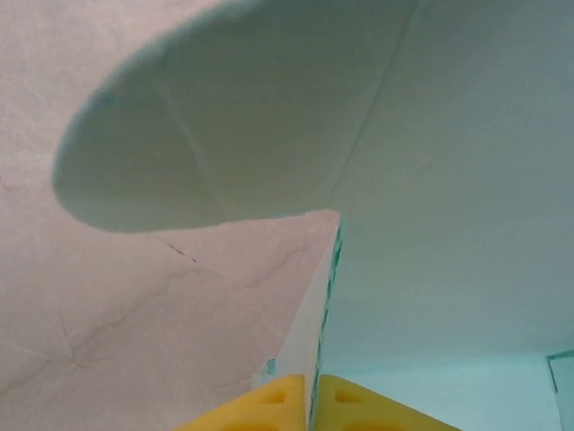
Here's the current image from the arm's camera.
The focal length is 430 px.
How far must the arm move sideways so the gripper is aligned with the paper box at (x=474, y=118)? Answer in mm. -> right by 30 millimetres
What is the up/down distance the TCP must travel in the tool frame to align with the paper box at (x=474, y=118)? Answer in mm. -> up by 58 millimetres
Tell me the along-axis distance from the gripper's tips to the paper box at (x=474, y=118). Answer in mm. -> 12 millimetres
